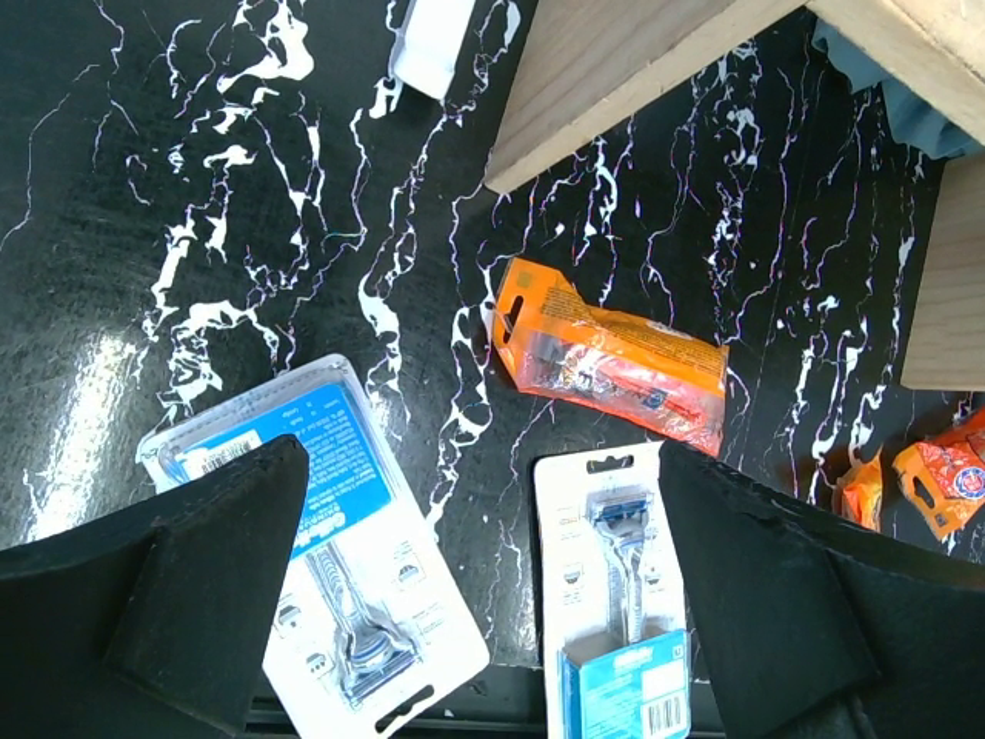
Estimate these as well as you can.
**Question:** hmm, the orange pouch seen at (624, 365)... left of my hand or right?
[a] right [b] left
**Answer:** [a] right

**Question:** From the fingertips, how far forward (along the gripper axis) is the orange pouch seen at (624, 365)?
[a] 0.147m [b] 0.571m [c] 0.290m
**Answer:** [a] 0.147m

